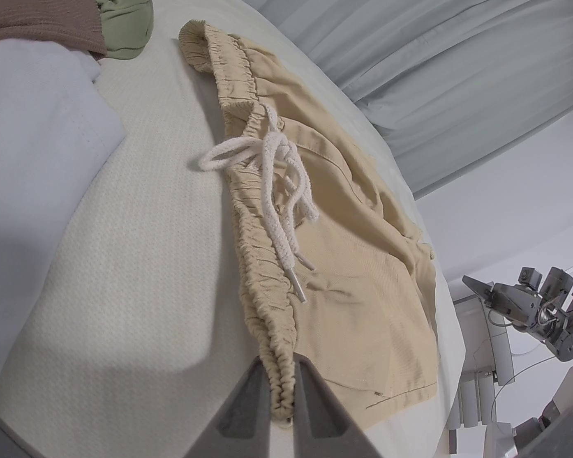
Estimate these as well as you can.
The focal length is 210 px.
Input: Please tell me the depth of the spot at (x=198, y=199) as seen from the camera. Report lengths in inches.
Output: The depth is 4.3 inches.
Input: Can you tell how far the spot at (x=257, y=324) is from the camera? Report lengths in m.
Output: Looks like 0.083 meters.
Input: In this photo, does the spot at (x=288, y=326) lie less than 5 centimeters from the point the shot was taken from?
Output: no
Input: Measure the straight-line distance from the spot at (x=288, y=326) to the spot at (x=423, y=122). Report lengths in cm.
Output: About 174.5 centimeters.
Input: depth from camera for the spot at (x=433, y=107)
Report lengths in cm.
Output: Maybe 116.9 centimeters.
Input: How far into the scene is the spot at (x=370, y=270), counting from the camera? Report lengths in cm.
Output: About 21.3 centimeters.
